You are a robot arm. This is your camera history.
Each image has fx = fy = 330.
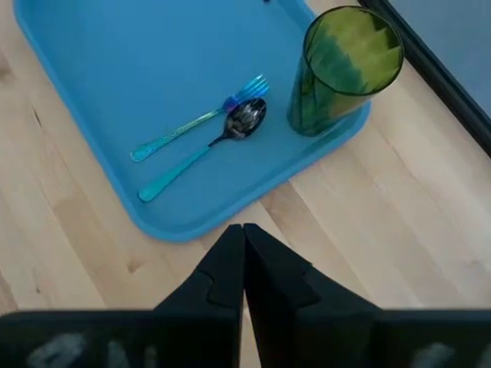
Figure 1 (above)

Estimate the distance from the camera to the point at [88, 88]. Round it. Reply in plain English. The depth is 18 inches.
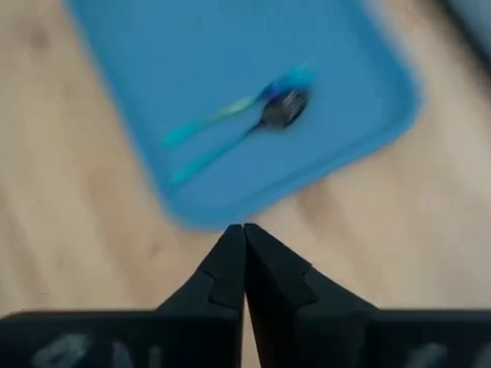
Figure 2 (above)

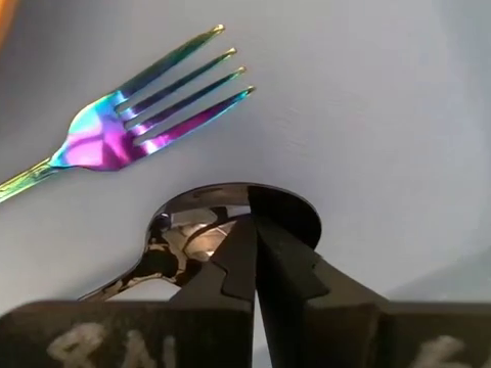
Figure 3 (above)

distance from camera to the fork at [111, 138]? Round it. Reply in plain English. 4 inches, roughly.
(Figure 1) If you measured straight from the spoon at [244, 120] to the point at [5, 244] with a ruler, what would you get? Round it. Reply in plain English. approx 14 inches
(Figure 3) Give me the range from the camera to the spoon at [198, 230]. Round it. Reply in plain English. Somewhere near 5 inches.
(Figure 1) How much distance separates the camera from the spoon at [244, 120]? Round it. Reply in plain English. Looks like 17 inches.
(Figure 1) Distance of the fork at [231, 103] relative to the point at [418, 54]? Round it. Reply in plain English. Straight line: 11 inches.
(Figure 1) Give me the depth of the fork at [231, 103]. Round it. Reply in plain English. 18 inches or so.
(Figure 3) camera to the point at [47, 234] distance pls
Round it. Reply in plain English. 5 inches or so.
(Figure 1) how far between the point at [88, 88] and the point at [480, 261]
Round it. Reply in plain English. Just about 22 inches.
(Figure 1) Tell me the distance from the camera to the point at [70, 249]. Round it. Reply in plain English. Looks like 16 inches.
